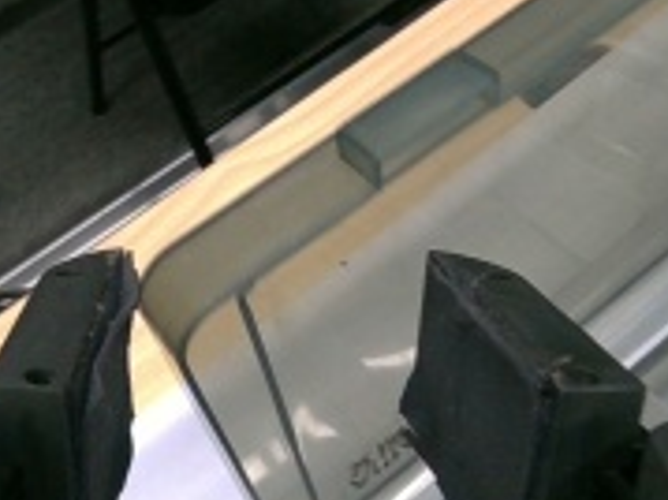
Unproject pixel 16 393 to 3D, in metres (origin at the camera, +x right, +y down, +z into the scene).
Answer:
(-0.030, 0.014, 0.074)

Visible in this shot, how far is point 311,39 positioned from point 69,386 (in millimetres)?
1422

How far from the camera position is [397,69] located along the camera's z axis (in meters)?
0.40

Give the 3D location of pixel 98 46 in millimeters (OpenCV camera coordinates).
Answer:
(-345, -297, 1174)

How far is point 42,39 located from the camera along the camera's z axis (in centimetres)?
155.1

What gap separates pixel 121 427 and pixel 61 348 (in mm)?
19

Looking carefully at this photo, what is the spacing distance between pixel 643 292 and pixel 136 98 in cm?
128.0

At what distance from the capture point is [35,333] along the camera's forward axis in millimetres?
85

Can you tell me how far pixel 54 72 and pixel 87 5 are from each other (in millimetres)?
422

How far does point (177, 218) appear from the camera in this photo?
36.0 cm

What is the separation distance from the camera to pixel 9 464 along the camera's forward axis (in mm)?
74

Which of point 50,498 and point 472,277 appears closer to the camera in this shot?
point 50,498

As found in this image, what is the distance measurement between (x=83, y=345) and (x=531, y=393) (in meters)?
0.05

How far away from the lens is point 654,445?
76mm

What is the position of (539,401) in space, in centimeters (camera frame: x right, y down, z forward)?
(2.0, 1.5, 8.1)

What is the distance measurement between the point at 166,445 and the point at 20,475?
7.89 inches

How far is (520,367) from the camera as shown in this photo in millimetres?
86

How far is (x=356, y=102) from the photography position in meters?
0.39

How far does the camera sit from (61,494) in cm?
7.6
